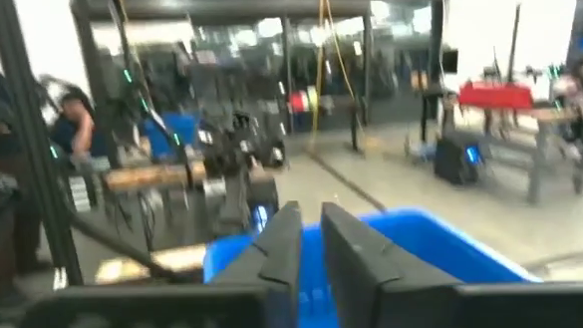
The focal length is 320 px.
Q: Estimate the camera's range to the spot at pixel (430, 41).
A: The camera is 4.92 metres from the spot at pixel (430, 41).
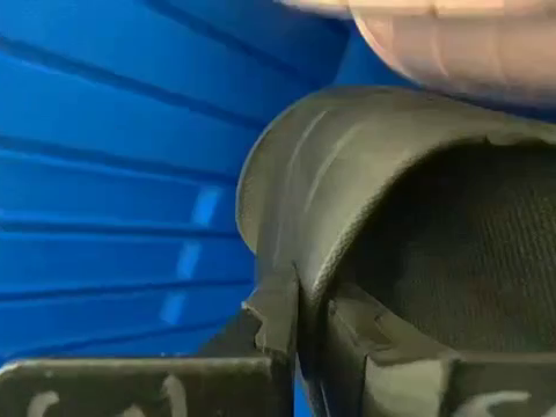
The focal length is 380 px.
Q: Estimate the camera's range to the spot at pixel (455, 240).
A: The camera is 0.15 metres from the spot at pixel (455, 240).
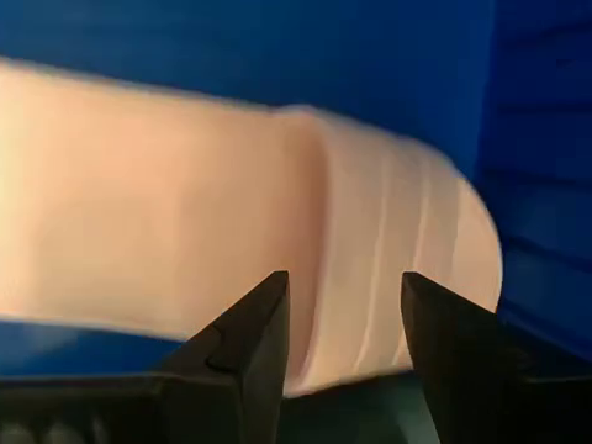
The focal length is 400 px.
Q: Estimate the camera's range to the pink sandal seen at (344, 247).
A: The camera is 0.13 metres from the pink sandal seen at (344, 247).
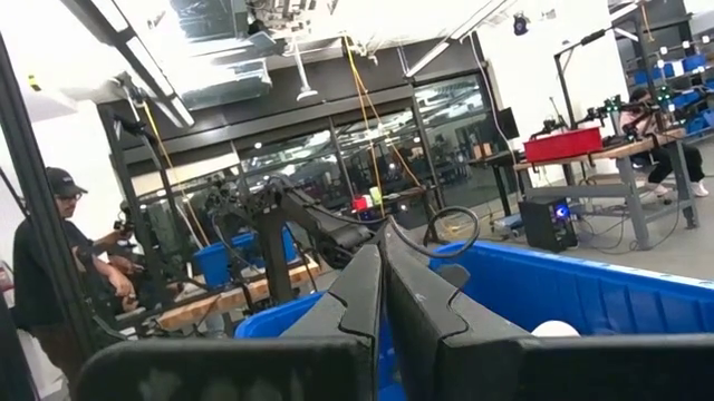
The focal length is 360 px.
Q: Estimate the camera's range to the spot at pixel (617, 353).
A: The camera is 0.03 metres from the spot at pixel (617, 353).
